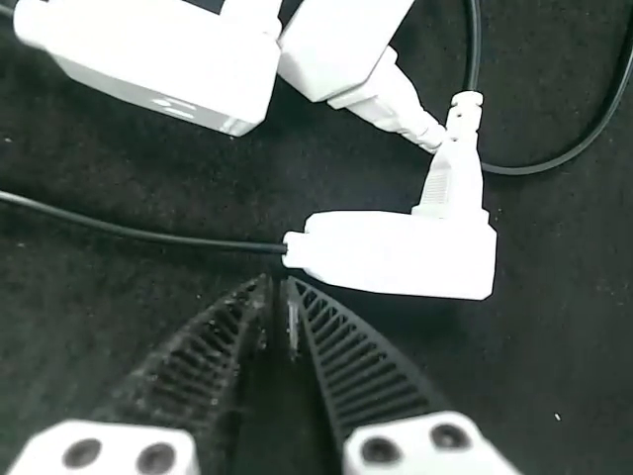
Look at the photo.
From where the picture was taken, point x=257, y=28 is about 4.0 inches away.
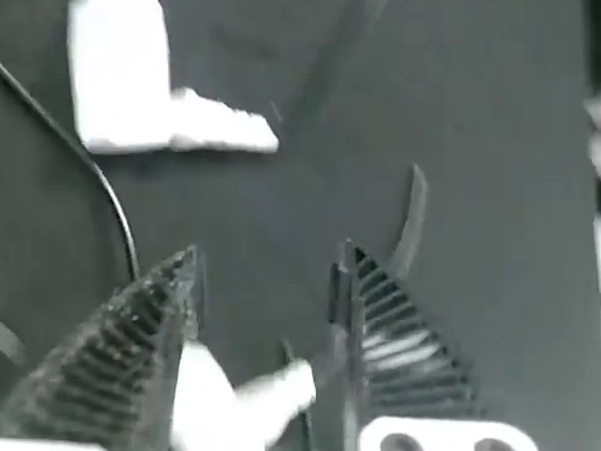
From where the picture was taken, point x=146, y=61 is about 7.3 inches away.
